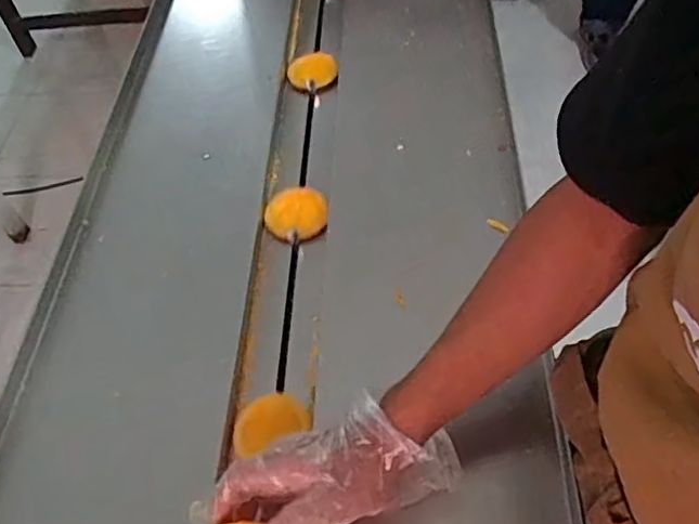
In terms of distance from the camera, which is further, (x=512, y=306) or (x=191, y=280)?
(x=191, y=280)

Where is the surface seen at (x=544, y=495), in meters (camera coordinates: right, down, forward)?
(0.183, 0.217, 0.601)

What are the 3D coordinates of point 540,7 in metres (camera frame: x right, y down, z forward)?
(0.701, -0.936, 2.256)

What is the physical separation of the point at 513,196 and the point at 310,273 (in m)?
0.237

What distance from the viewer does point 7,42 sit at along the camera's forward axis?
2.060 metres

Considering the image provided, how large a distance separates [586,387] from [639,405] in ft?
0.449

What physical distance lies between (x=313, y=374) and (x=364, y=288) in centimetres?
10.8

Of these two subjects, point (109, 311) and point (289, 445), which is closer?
point (289, 445)

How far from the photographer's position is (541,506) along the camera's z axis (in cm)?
59.8

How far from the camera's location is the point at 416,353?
1.993 feet

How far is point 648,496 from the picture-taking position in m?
0.315

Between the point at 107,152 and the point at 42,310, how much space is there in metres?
0.239

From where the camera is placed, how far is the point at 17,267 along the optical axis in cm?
169.0

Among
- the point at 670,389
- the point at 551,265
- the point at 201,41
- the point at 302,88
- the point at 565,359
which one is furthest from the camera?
the point at 201,41

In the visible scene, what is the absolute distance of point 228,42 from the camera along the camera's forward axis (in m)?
1.066

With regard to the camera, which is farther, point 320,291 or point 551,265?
point 320,291

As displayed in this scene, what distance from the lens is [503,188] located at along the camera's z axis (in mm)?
695

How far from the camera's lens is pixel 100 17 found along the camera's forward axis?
2.097 m

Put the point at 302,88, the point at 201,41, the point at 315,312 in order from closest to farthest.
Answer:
the point at 315,312 → the point at 302,88 → the point at 201,41

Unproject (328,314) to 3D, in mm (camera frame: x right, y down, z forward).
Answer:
(-20, 53, 645)

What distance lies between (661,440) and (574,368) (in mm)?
183

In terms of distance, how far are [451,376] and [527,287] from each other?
0.084m

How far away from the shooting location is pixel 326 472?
0.426 meters
